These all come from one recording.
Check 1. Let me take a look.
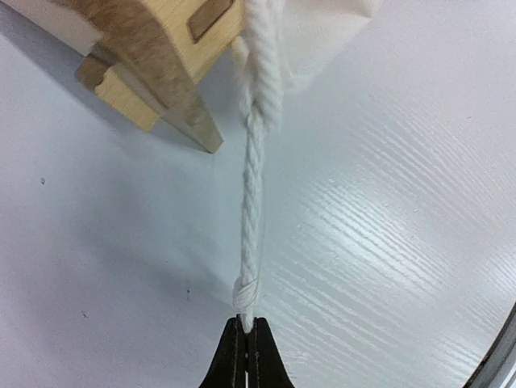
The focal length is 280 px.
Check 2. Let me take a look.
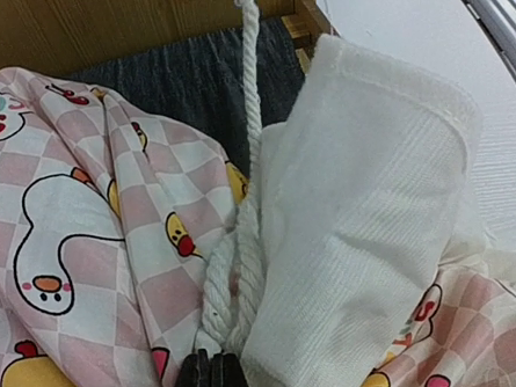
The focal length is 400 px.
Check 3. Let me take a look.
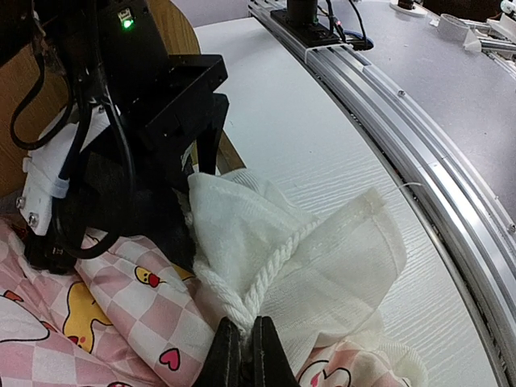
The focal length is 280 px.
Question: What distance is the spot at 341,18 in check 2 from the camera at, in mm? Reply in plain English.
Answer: It's roughly 422 millimeters from the lens.

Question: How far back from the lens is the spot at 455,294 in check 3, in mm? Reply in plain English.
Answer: 202 millimeters or so.

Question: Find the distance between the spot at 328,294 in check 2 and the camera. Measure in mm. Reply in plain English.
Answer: It's roughly 104 millimeters from the lens.

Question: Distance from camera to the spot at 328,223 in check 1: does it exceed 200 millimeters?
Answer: nope

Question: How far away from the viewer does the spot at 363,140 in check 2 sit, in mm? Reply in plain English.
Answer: It's 114 millimeters away.

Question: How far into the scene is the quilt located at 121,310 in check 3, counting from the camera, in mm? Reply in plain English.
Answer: Close to 109 millimeters.

